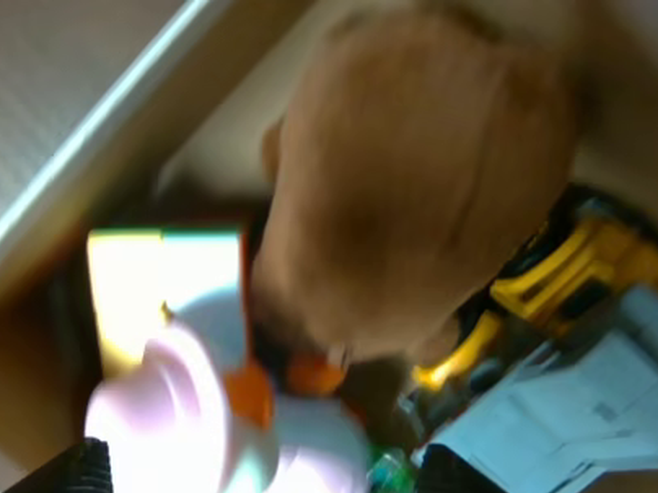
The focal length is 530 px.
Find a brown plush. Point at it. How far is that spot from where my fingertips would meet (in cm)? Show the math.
Where the fingertips would meet: at (256, 484), depth: about 9.5 cm
Brown plush: at (425, 179), depth: about 12.7 cm
Forward = object depth - fingertip depth = 12.7 - 9.5 = 3.2 cm
Right of the fingertips: about 4.1 cm
Down from the fingertips: about -6.1 cm
Total distance = sqrt(forward^2 + right^2 + down^2) = sqrt(3.2^2 + 4.1^2 + (-6.1)^2) = 8.0 cm
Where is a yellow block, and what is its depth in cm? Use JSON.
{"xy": [150, 269], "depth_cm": 17.0}
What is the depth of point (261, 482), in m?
0.136
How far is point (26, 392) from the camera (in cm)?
17.4
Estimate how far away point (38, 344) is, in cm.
20.6
